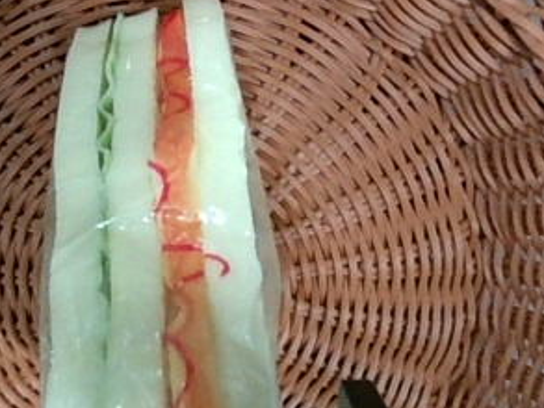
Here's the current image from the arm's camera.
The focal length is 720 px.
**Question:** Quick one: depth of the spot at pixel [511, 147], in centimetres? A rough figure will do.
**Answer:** About 23 cm.

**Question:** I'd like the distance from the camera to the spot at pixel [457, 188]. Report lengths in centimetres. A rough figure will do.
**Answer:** About 25 cm.

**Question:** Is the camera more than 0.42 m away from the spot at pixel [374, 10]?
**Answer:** No.

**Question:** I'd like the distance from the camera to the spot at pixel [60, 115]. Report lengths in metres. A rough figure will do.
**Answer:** About 0.19 m.

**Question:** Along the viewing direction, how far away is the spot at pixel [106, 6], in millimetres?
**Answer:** About 223 mm.

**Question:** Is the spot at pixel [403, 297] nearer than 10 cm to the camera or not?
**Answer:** No.

